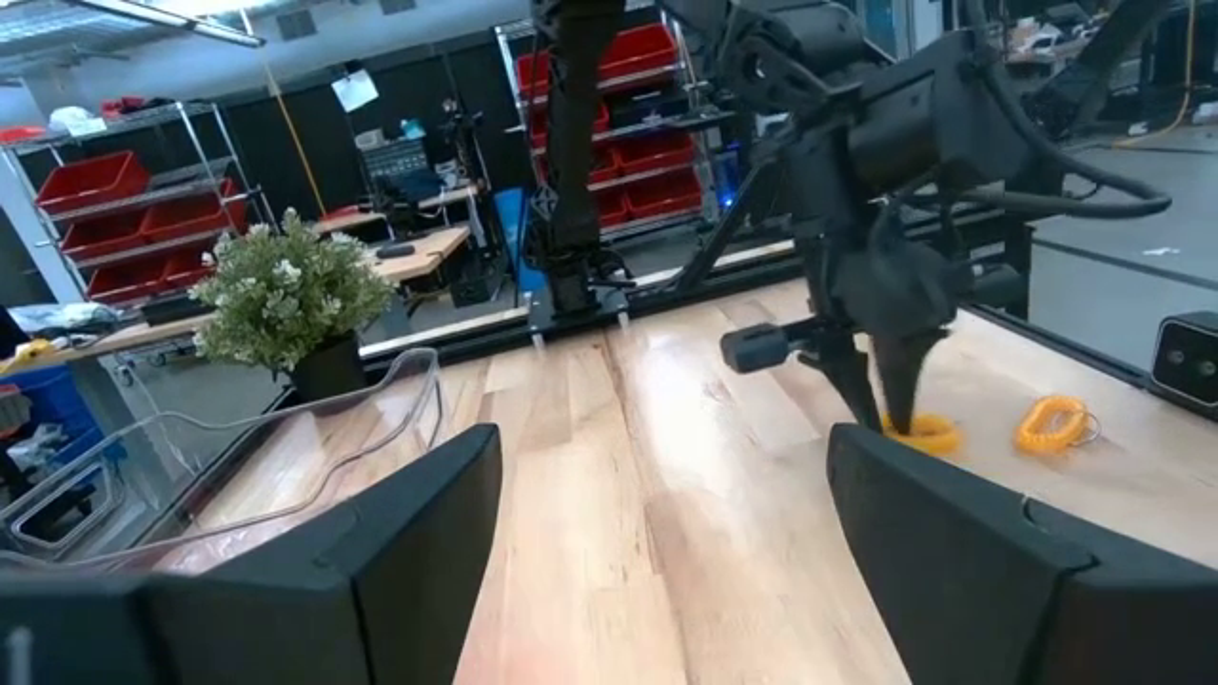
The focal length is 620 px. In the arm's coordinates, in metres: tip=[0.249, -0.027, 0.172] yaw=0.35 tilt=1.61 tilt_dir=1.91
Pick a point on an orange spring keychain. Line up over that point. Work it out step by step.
Orange spring keychain: pixel (1051, 430)
Spot straight below the gripper: below the image
Offset right in the image ≈ 0.235 m
Offset up in the image ≈ 0.253 m
Image right, in the arm's axes = (cos(yaw), sin(yaw)) = (cos(0.35), sin(0.35)) = (0.939, 0.343)
Image up, in the arm's axes = (-sin(yaw), cos(yaw)) = (-0.343, 0.939)
Move = offset right × image right + offset up × image up = 0.235 × (0.939, 0.343) + 0.253 × (-0.343, 0.939) = (0.134, 0.318) m
Target = tip + move = (0.249, -0.027) + (0.134, 0.318) = (0.383, 0.291) m
Length of the move = √(0.134² + 0.318²) = 0.345 m
Lined up before the move (within 0.02 m)? 0.345 ≥ 0.02, so no
